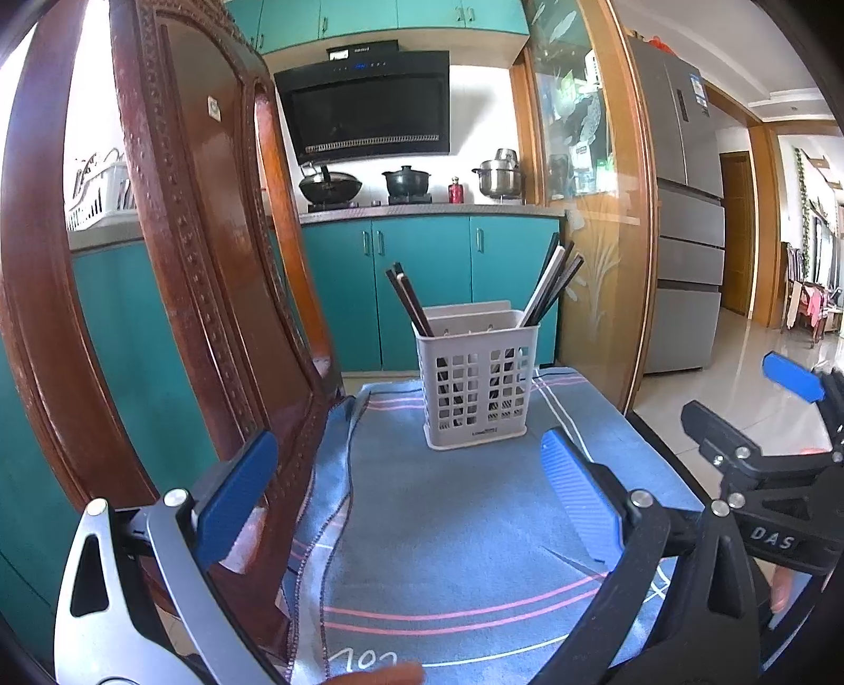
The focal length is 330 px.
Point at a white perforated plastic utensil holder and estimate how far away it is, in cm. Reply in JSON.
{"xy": [476, 364], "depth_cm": 36.2}
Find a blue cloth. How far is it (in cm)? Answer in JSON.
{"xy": [452, 560], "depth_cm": 23.4}
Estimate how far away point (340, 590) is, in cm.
20.2
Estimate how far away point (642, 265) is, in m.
0.76
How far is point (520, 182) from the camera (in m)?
1.58
